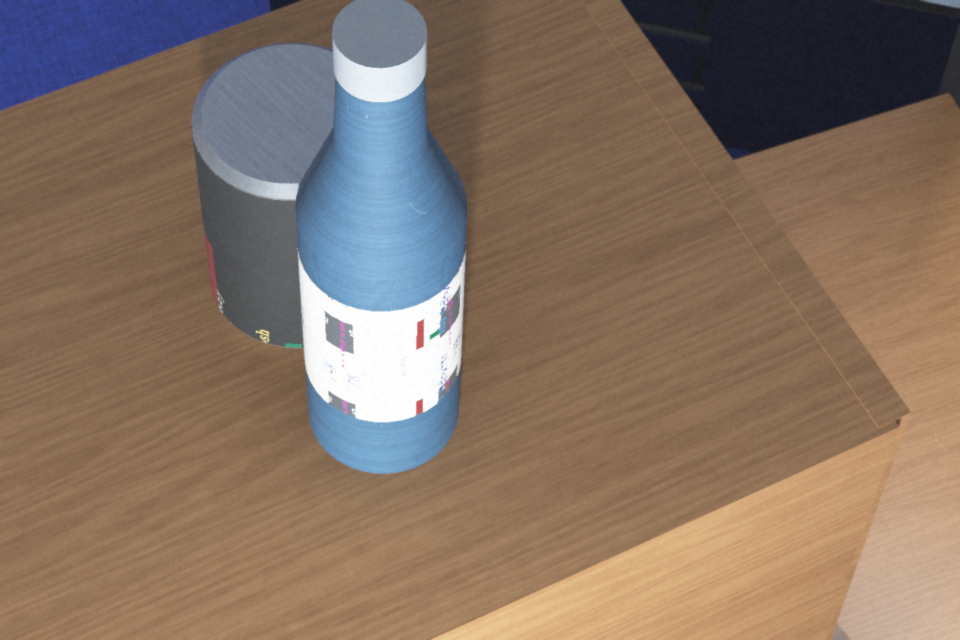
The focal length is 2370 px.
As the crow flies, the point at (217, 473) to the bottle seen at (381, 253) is 16.0 centimeters.
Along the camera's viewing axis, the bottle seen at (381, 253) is 80.5 centimeters out.
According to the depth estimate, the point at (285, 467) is 92.6 centimeters from the camera.
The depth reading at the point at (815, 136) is 173.4 centimeters.
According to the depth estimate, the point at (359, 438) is 90.5 centimeters from the camera.
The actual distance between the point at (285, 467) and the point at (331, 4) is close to 23.7 centimeters.
